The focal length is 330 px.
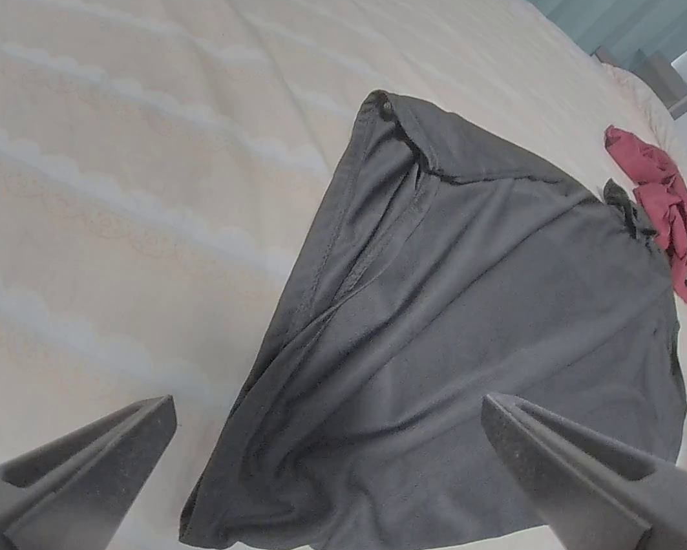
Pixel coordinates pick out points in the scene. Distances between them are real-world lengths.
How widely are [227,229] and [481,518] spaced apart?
0.241 meters

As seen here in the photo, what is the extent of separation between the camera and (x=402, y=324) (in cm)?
20.5

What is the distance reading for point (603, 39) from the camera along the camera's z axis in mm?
1184

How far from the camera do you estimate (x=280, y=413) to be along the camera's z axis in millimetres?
158

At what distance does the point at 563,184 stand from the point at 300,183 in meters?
0.348

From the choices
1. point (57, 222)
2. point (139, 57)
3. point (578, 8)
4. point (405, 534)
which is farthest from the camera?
point (578, 8)

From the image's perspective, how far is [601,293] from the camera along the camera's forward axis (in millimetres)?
329

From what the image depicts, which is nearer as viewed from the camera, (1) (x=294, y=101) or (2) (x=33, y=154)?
(2) (x=33, y=154)

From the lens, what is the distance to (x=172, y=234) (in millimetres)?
168

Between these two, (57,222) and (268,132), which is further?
(268,132)

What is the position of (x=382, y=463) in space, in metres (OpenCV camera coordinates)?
(0.021, 0.102, 0.170)

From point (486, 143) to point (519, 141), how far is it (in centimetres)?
9.5

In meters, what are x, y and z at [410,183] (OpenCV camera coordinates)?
(0.051, -0.070, 0.248)

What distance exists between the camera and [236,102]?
21.2 cm

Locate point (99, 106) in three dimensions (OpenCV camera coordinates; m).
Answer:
(-0.158, -0.106, 0.168)

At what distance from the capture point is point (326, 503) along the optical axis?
15.3cm

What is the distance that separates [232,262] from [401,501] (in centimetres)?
16.3

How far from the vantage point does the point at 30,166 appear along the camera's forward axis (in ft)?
0.457

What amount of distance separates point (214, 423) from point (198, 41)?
0.274 metres

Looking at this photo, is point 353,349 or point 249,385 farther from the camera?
point 353,349

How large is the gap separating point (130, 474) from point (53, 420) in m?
0.091

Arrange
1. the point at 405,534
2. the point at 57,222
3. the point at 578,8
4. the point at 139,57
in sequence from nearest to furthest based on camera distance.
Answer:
the point at 57,222 < the point at 405,534 < the point at 139,57 < the point at 578,8

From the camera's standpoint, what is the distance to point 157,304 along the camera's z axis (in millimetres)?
154
